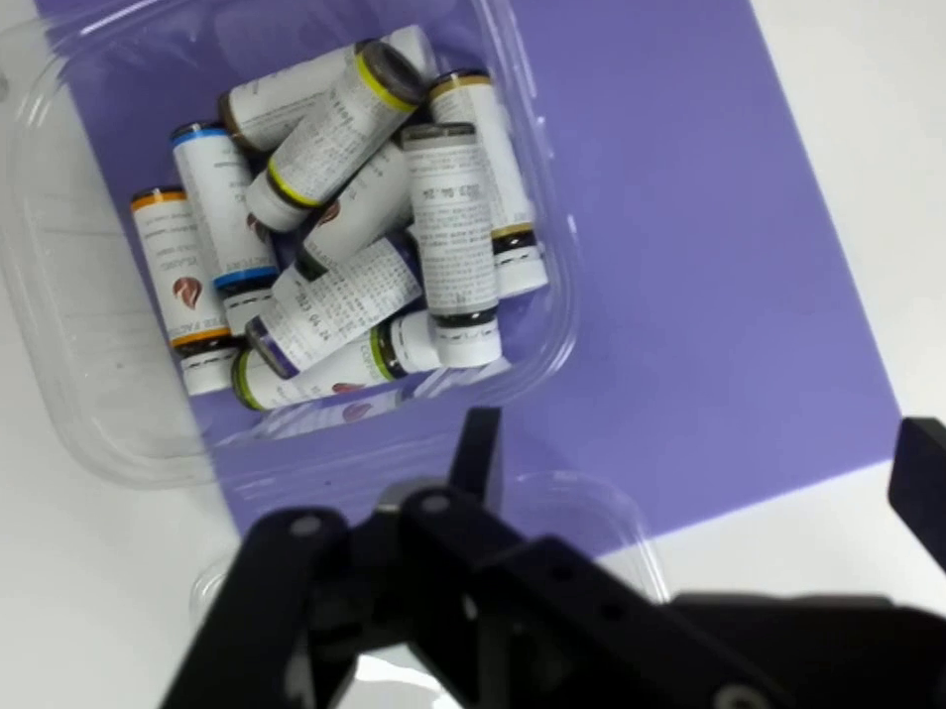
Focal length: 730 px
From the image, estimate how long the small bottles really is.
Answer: It's about 3.2 inches long.
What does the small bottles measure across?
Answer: Somewhere near 1.0 inches.
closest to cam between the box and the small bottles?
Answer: Closer: the small bottles
